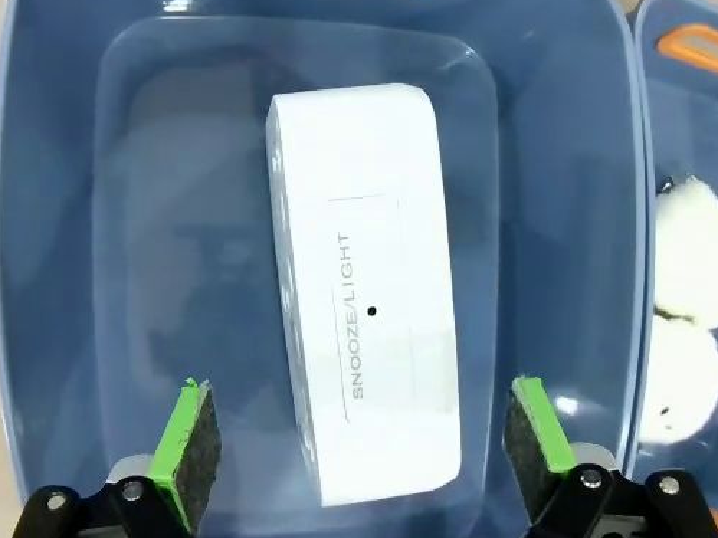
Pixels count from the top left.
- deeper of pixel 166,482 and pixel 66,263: Pixel 66,263.
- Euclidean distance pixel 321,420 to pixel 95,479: 107 millimeters.
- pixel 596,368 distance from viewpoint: 181 millimeters.
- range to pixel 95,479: 179 millimeters.
